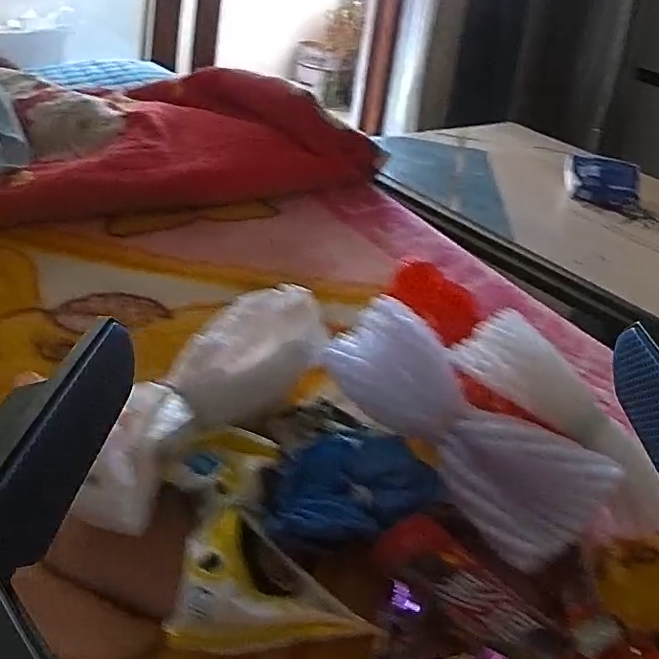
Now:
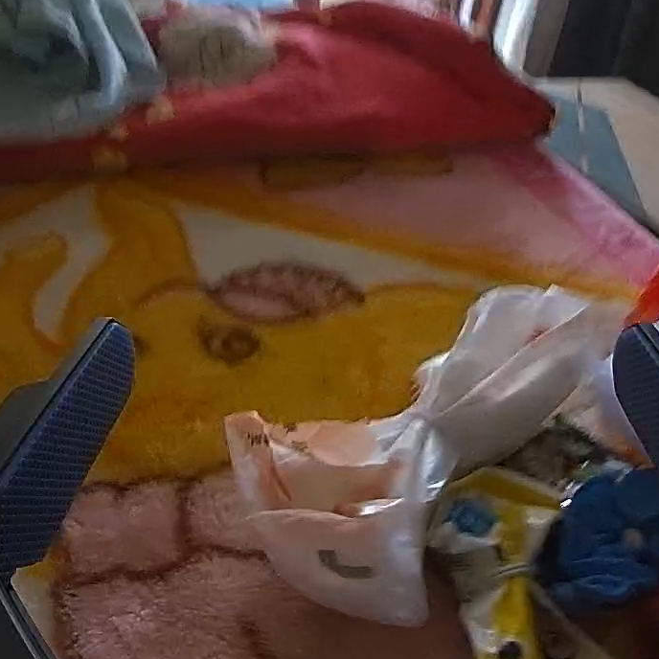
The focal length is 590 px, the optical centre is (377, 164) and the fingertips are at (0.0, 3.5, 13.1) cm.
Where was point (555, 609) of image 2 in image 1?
[269, 542]
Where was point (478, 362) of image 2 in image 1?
[223, 344]
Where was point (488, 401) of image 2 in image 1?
[224, 373]
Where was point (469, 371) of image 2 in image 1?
[213, 351]
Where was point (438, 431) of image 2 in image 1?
[179, 394]
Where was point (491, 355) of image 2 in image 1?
[236, 339]
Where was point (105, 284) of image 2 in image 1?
out of view
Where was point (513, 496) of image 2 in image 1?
[244, 449]
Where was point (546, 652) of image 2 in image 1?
[266, 578]
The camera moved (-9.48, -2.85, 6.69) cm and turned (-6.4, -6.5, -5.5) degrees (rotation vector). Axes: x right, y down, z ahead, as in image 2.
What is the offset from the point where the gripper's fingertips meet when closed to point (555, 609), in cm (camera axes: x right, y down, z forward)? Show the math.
Match in image 1: (269, 542)
Lens distortion: too large to triangulate
Depth ≈ 15.3 cm
Right of the camera ≈ 6.1 cm
Down from the camera ≈ 15.3 cm
From the fingertips = (right, down, depth) - fingertips = (6.1, 15.3, 15.3) - (0.0, 3.5, 13.1) = (6.1, 11.8, 2.2) cm
Between the fingers? no
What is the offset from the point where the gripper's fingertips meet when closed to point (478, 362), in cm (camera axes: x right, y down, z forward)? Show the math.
Match in image 1: (223, 344)
Lens distortion: too large to triangulate
Depth ≈ 22.7 cm
Right of the camera ≈ 4.1 cm
Down from the camera ≈ 8.0 cm
From the fingertips = (right, down, depth) - fingertips = (4.1, 8.0, 22.7) - (0.0, 3.5, 13.1) = (4.1, 4.5, 9.6) cm
Between the fingers? no
